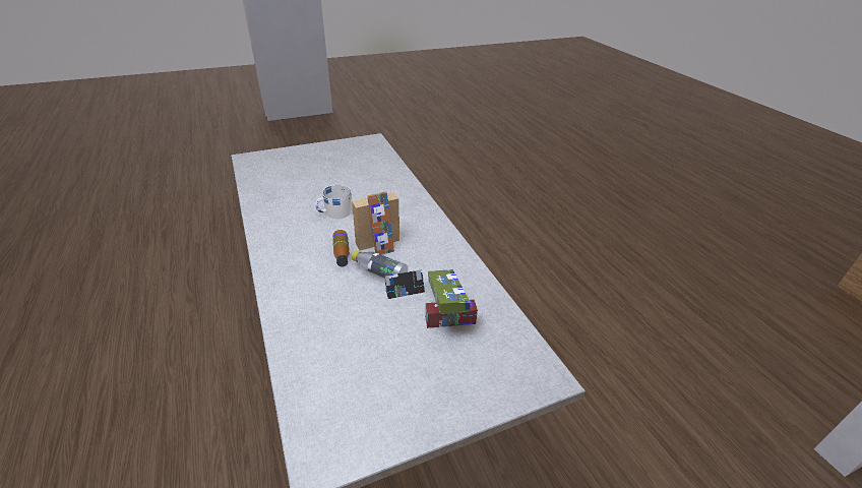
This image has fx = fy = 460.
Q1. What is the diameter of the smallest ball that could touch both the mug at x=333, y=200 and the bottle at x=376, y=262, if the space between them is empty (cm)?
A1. 21

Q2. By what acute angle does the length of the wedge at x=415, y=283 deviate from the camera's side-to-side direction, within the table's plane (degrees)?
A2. 17

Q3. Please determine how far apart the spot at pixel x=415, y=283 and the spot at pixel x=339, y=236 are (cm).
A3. 28

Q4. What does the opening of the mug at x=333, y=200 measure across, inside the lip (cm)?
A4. 8

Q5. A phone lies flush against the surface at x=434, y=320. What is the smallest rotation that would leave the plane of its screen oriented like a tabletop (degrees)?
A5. 90

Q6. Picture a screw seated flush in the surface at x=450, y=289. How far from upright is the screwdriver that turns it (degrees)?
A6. 20

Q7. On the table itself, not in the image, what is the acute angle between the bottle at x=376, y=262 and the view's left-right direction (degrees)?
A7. 29

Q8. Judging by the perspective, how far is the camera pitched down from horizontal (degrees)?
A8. 37

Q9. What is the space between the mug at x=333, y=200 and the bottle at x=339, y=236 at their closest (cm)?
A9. 11

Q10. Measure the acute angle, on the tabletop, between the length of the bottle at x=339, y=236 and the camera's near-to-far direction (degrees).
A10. 13

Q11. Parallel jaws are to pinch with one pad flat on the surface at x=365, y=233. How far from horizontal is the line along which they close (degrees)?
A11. 0

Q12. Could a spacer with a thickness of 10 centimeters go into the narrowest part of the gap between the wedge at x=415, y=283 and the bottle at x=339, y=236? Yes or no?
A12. yes

